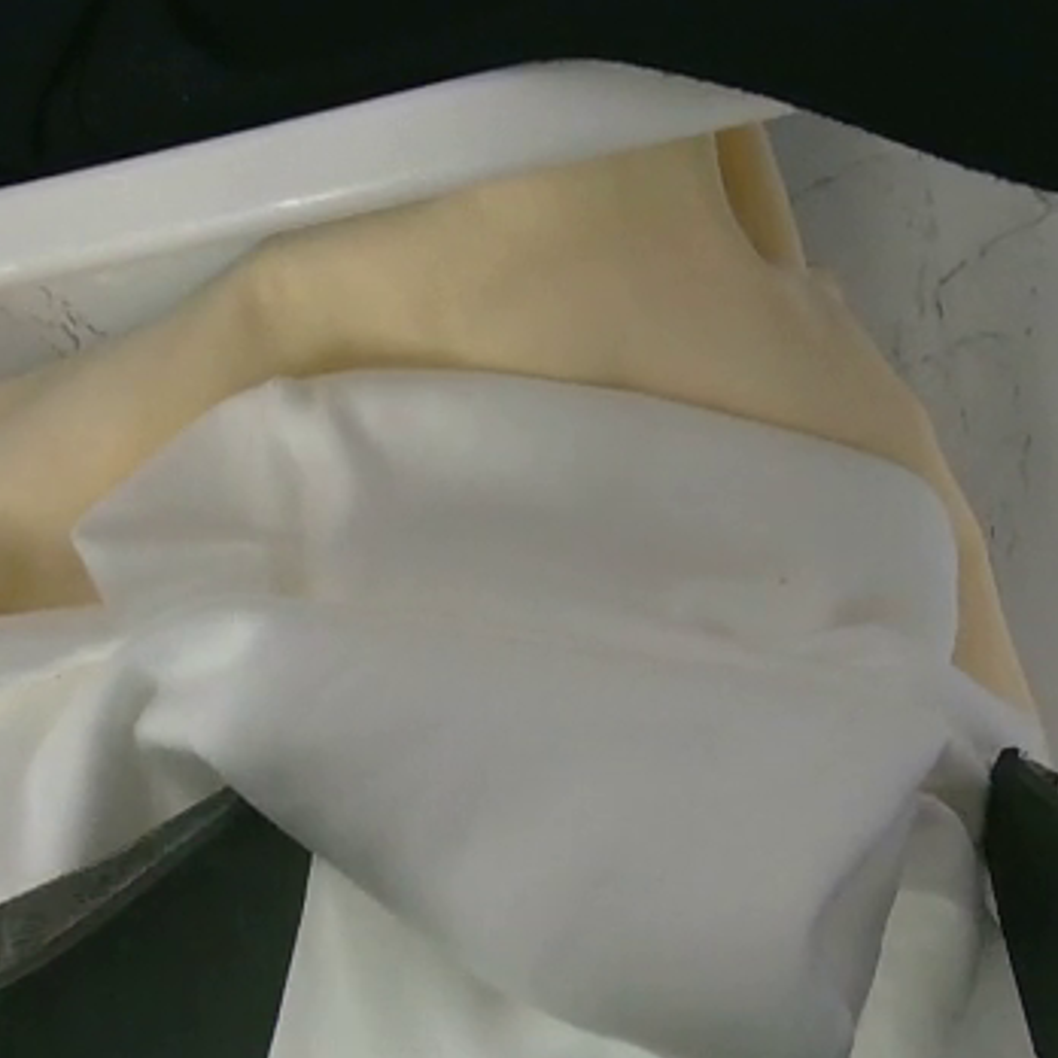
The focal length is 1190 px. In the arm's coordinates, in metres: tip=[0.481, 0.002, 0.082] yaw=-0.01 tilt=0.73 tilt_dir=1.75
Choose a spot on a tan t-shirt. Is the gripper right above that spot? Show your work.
Tan t-shirt: pixel (518, 290)
Where the gripper would land: (647, 792)
Gap right in the picture ~ -0.018 m
Gap up in the picture ~ 0.062 m
Picture right, in the arm's axes = (cos(yaw), sin(yaw)) = (cos(-0.01), sin(-0.01)) = (1.000, -0.010)
Picture up, in the arm's axes = (-sin(yaw), cos(yaw)) = (0.010, 1.000)
Move = gap right * picture right + gap up * picture up = -0.018 * (1.000, -0.010) + 0.062 * (0.010, 1.000) = (-0.017, 0.062) m
Goal = tip + move = (0.481, 0.002) + (-0.017, 0.062) = (0.464, 0.064) m
Length of the move = sqrt((-0.017)**2 + 0.062**2) = 0.064 m
Lined up (within 0.02 m)? 0.064 >= 0.02, so no
